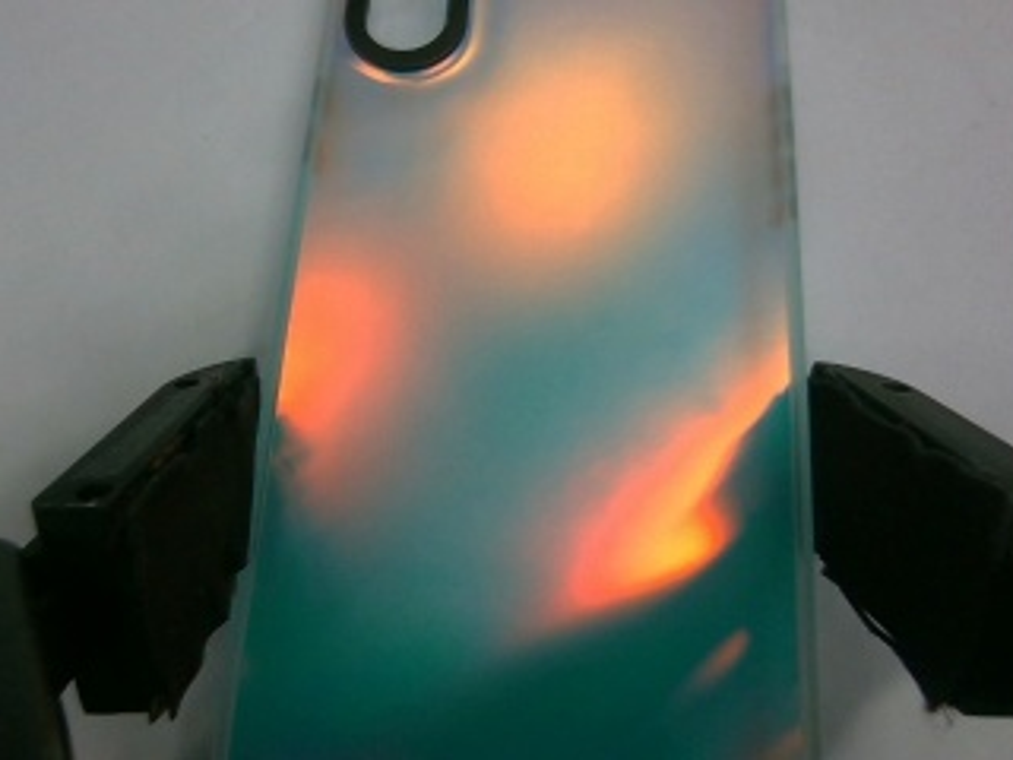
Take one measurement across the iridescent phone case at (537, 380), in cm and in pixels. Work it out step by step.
Physical size ≈ 6.5 cm
Opposite edges: (280, 380), (792, 380)
Apparent size = 792 − 280 = 512 px
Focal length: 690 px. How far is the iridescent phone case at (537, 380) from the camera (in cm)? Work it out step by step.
Distance = focal length × physical size / apparent size = 690 × 6.5 / 512 = 8.8 cm
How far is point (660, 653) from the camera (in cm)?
7.9
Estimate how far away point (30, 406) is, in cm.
10.4
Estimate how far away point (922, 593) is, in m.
0.067
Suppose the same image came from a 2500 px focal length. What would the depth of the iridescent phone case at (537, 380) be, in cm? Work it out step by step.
Distance = focal length × physical size / apparent size = 2500 × 6.5 / 512 = 31.7 cm
